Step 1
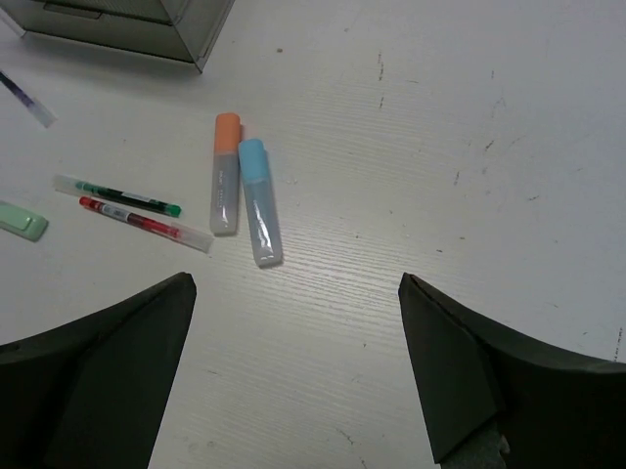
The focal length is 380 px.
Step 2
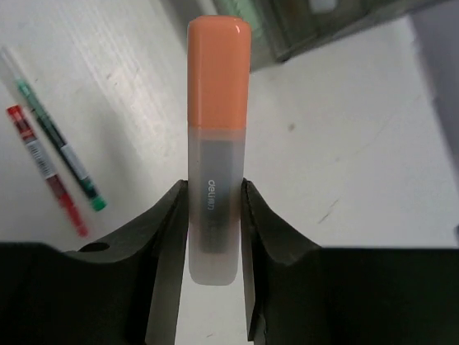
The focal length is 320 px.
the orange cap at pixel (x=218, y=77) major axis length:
41 millimeters.
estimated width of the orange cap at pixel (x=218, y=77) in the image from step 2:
23 millimeters.
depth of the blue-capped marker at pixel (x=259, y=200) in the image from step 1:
336 millimeters.
